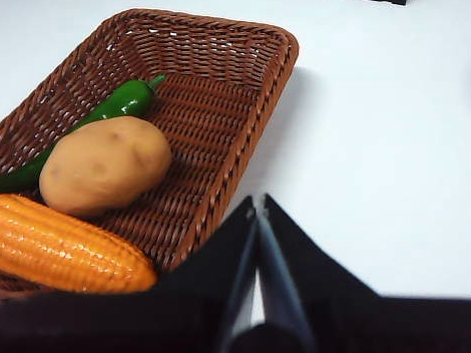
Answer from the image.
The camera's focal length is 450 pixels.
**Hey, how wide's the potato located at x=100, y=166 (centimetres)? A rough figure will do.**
9

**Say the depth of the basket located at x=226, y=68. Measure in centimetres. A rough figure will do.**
43

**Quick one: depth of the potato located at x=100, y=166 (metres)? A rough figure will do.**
0.30

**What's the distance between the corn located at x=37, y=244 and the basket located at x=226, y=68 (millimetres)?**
223

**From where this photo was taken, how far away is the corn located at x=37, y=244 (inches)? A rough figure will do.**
11

